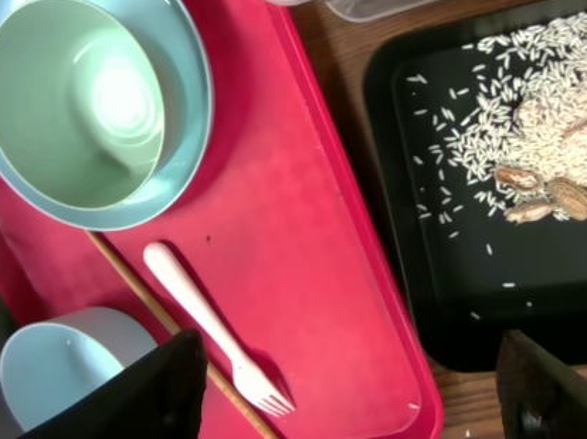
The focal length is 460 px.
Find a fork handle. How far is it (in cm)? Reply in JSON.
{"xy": [163, 264], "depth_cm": 31.9}
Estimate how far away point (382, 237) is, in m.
0.283
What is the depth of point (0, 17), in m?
0.296
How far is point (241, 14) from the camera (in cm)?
27.4
